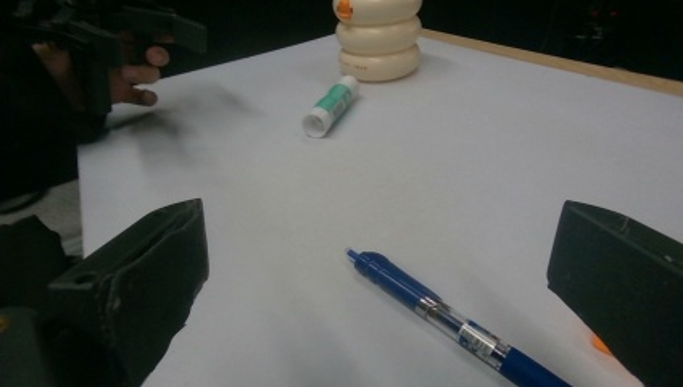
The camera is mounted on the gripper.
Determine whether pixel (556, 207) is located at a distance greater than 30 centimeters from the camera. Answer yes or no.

No

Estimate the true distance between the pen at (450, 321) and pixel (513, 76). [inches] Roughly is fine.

The real-world distance between the pen at (450, 321) and pixel (513, 76) is approximately 14 inches.

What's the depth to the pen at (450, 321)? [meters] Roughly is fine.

From the viewpoint of this photo, the pen at (450, 321) is 0.16 meters away.

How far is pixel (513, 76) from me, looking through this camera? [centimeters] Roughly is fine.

From the lens, pixel (513, 76) is about 41 centimeters away.

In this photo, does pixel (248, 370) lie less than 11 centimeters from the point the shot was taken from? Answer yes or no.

No

